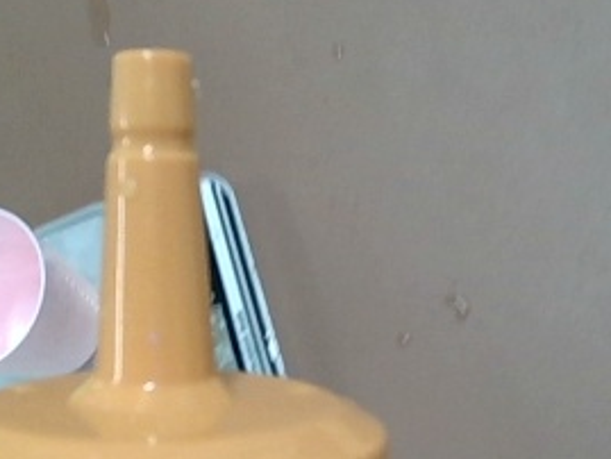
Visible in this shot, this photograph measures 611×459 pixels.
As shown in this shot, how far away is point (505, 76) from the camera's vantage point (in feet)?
1.59

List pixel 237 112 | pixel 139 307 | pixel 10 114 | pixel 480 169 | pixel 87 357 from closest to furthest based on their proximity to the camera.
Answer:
pixel 139 307 → pixel 87 357 → pixel 480 169 → pixel 237 112 → pixel 10 114

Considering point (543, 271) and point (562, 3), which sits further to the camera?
point (562, 3)

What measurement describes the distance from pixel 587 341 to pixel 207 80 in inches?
10.19

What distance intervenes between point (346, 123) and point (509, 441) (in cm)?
19.3

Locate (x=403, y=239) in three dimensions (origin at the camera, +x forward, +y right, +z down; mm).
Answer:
(472, 51, 6)

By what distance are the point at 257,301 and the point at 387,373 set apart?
0.08 metres

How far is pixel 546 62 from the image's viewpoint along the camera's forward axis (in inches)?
18.97

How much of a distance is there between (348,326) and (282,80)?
0.15 m

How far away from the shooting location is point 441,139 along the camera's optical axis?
19.03 inches

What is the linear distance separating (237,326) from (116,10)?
22.6cm

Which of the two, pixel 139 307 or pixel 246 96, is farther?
pixel 246 96

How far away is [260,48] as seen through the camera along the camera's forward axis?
0.53 m

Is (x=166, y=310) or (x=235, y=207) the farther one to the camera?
(x=235, y=207)

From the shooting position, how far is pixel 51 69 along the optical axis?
0.56 metres

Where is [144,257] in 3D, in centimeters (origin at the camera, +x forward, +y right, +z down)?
(9.6, -1.8, 0.3)

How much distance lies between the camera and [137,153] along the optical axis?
3.81 inches

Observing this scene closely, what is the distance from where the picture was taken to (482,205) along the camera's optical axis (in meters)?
0.47

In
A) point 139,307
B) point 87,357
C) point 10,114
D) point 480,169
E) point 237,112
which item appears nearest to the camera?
point 139,307

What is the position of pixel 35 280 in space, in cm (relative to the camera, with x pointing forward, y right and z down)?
(39.2, -12.2, 2.3)

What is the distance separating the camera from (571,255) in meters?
0.45

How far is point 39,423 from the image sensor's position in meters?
0.09

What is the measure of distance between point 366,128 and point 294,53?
0.214ft
